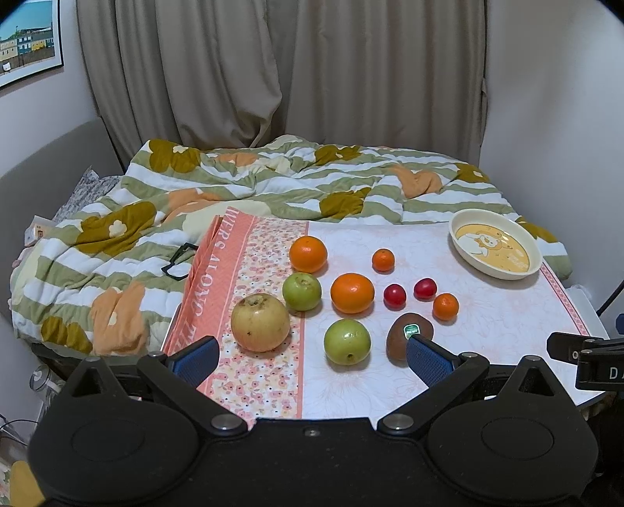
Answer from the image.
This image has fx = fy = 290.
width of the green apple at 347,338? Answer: Roughly 5.3 cm.
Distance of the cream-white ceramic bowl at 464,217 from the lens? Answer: Roughly 52.7 cm.
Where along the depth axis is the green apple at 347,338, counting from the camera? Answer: Roughly 31.4 cm.
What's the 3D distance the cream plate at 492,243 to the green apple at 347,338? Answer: My estimate is 38.3 cm.
